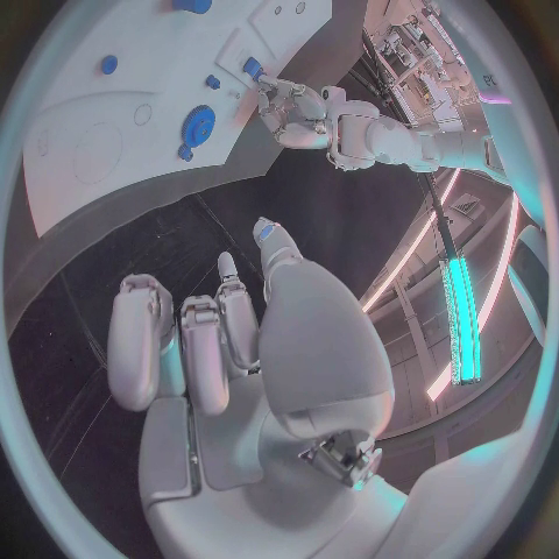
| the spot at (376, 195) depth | 100.1 cm. |
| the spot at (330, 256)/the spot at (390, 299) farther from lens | The spot at (390, 299). |
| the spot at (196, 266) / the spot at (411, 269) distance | 353.0 cm. |
